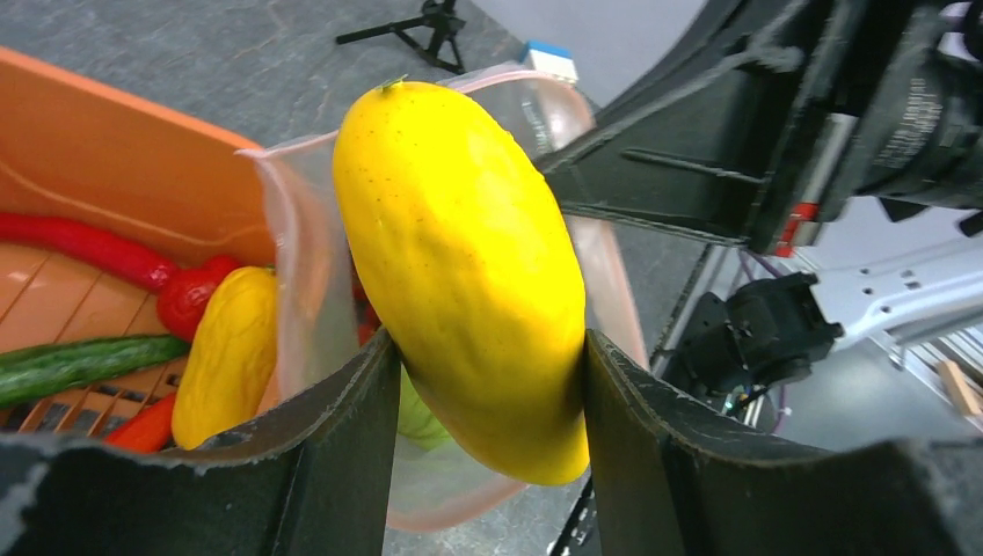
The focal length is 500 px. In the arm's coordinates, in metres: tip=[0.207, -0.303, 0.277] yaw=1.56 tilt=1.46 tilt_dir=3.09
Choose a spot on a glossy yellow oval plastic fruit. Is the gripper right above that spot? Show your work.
Glossy yellow oval plastic fruit: at (459, 238)
Spot straight below the gripper: (492, 342)
Error right in the picture ~ -0.025 m
Error up in the picture ~ -0.002 m
Picture right, in the arm's axes = (cos(yaw), sin(yaw)) = (cos(1.56), sin(1.56)) = (0.011, 1.000)
Picture up, in the arm's axes = (-sin(yaw), cos(yaw)) = (-1.000, 0.011)
Move = error right * picture right + error up * picture up = -0.025 * (0.011, 1.000) + (-0.002) * (-1.000, 0.011) = (0.002, -0.025) m
Target = tip + move = (0.207, -0.303) + (0.002, -0.025) = (0.209, -0.328) m
Length of the move = sqrt(0.002**2 + (-0.025)**2) = 0.025 m
Lined up (within 0.02 m)? 0.025 >= 0.02, so no
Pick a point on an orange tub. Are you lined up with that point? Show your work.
Orange tub: at (114, 162)
Spot straight below the gripper: (492, 342)
Error right in the picture ~ -0.177 m
Error up in the picture ~ 0.144 m
Picture right, in the arm's axes = (cos(yaw), sin(yaw)) = (cos(1.56), sin(1.56)) = (0.011, 1.000)
Picture up, in the arm's axes = (-sin(yaw), cos(yaw)) = (-1.000, 0.011)
Move = error right * picture right + error up * picture up = -0.177 * (0.011, 1.000) + 0.144 * (-1.000, 0.011) = (-0.146, -0.175) m
Target = tip + move = (0.207, -0.303) + (-0.146, -0.175) = (0.061, -0.478) m
Length of the move = sqrt((-0.146)**2 + (-0.175)**2) = 0.228 m
Lined up (within 0.02 m)? 0.228 >= 0.02, so no
